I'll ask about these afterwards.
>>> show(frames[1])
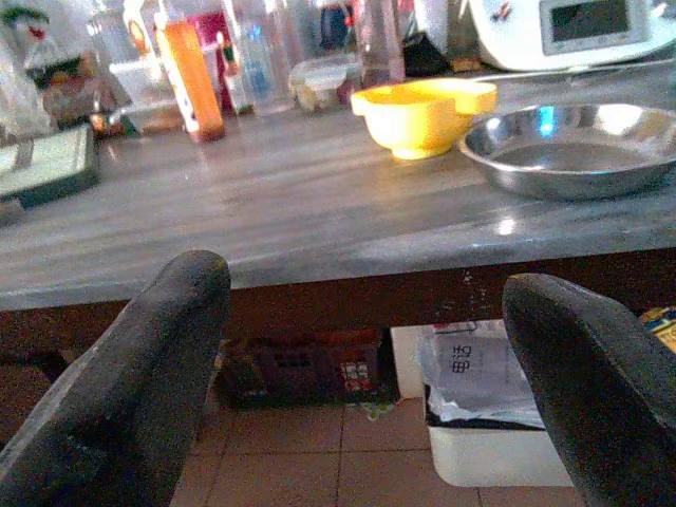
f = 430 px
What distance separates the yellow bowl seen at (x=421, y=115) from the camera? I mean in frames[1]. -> around 36.5 centimeters
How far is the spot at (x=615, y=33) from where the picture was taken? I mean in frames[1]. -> around 55.0 centimeters
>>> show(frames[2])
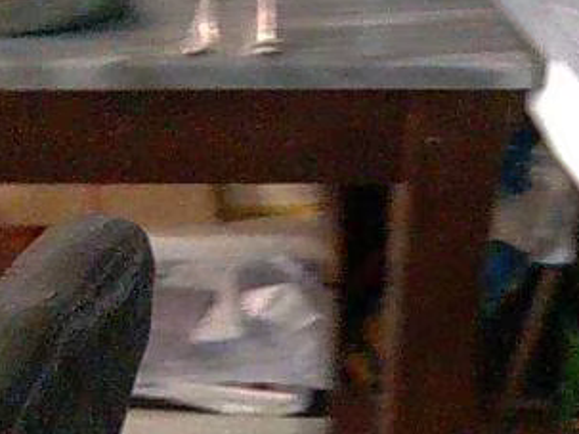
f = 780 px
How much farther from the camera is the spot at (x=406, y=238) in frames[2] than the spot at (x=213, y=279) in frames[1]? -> 43.3 centimeters
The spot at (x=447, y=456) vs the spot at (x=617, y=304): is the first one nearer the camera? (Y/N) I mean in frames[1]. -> N
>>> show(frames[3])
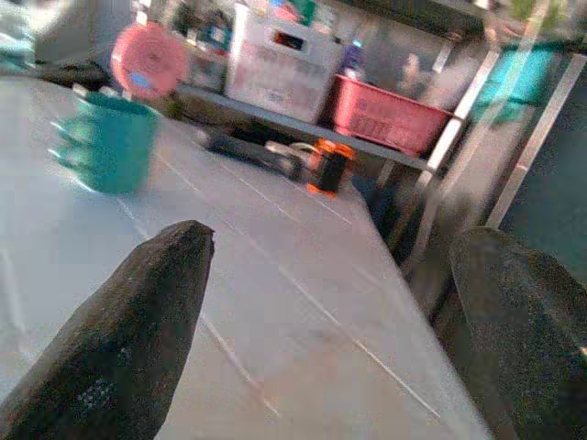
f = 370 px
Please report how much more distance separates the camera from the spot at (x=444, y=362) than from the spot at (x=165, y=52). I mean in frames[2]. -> around 13.5 centimeters
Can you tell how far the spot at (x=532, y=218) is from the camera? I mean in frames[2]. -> around 80.1 centimeters
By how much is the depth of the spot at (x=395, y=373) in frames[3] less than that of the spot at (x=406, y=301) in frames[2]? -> 26.5 centimeters
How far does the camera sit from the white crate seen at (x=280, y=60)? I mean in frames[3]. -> around 81.8 centimeters
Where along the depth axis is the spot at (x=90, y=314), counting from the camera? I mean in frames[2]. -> around 8.0 centimeters
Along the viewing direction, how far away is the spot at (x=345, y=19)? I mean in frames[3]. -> around 109.9 centimeters
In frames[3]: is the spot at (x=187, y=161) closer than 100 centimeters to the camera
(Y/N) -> Y
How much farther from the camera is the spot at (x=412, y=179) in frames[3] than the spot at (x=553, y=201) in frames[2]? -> 19.3 centimeters
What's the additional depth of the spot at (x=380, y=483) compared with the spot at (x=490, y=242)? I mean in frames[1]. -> around 61.1 centimeters
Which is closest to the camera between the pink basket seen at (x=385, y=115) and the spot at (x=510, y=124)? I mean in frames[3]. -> the spot at (x=510, y=124)
